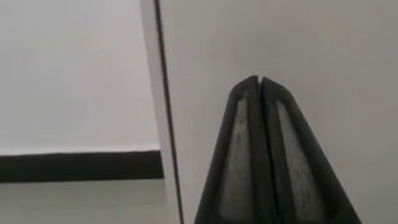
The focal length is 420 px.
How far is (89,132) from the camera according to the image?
0.704m

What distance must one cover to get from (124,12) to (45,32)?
0.114 meters

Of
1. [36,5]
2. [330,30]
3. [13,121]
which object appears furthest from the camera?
[13,121]

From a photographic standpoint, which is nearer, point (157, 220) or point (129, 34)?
point (129, 34)

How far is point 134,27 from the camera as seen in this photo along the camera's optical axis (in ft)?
1.883

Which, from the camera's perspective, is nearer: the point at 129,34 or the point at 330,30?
the point at 330,30

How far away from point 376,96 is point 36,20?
1.474ft

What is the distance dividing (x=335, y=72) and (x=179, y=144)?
0.129m

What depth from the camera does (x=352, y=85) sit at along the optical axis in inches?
11.97

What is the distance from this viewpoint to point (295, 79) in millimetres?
297

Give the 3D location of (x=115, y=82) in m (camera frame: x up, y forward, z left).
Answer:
(0.043, 0.638, 0.124)

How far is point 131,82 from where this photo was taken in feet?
2.092

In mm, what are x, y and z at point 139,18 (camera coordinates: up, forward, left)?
(124, 565, 78)

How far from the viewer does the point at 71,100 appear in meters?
0.660

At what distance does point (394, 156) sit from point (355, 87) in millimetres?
94

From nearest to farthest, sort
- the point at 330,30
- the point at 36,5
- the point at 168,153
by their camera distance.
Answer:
the point at 330,30 → the point at 168,153 → the point at 36,5

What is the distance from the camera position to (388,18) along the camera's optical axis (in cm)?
26.8

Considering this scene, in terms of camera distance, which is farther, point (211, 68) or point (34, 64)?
point (34, 64)

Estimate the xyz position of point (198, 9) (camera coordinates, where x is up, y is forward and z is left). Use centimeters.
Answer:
(6.3, 25.9, 0.0)

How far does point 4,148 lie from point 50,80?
0.178 metres

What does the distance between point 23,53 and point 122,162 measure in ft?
0.794

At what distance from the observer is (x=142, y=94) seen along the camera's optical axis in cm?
65.1

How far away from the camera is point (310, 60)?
28.8 centimetres
